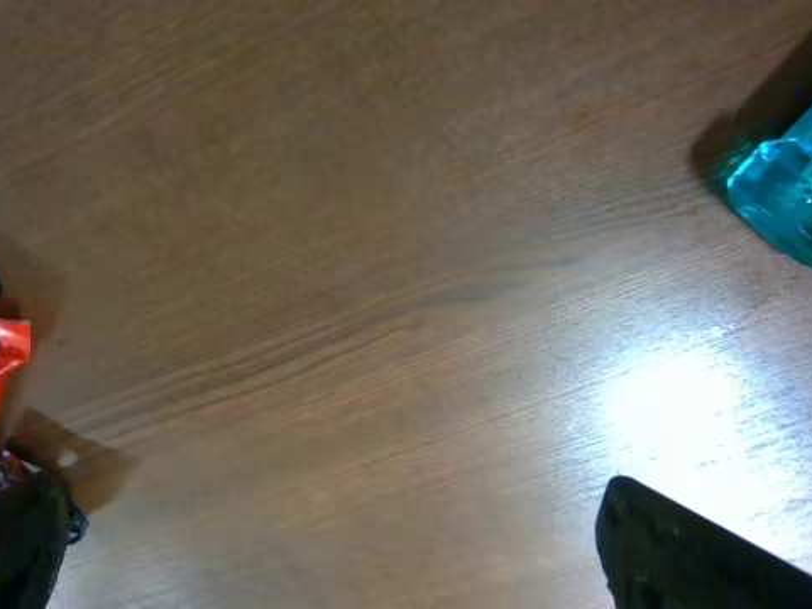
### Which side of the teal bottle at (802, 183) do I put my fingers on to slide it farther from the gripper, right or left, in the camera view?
left

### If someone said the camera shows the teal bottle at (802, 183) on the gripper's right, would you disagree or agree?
agree

